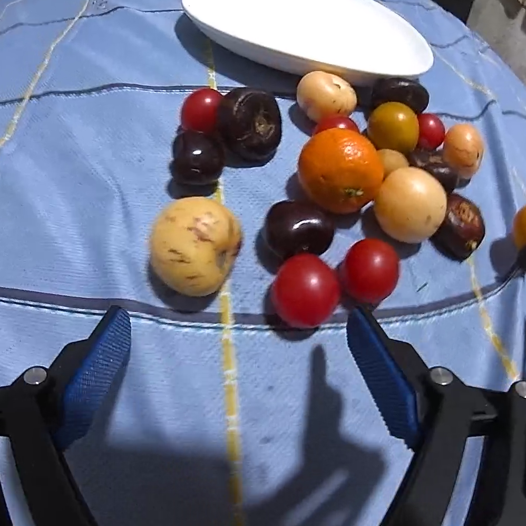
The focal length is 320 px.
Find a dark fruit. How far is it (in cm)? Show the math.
Pixel: (296, 227)
Endpoints: (263, 233), (332, 222)
Apparent span = √((332 - 263)² + (233 - 222)²) = 70 px
Physical span ≈ 3.3 cm
Depth = focal length × physical span / apparent span = 320 × 3.3 / 70 = 15.1 cm
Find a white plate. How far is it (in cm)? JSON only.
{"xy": [296, 25], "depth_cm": 29.6}
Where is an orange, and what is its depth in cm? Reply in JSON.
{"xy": [340, 167], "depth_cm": 14.8}
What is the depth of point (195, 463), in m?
0.11
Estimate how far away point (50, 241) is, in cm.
15.2
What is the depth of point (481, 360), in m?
0.14
